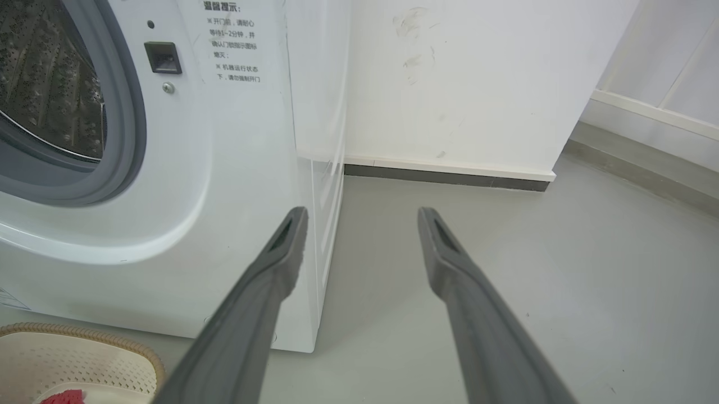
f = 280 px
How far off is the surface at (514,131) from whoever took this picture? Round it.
It's 82 cm away.
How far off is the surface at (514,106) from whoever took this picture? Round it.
It's 77 cm away.
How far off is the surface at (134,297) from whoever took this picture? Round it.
It's 39 cm away.
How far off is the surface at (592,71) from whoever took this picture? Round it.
It's 71 cm away.
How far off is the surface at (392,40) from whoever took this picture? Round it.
It's 70 cm away.
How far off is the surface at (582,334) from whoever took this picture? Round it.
It's 54 cm away.
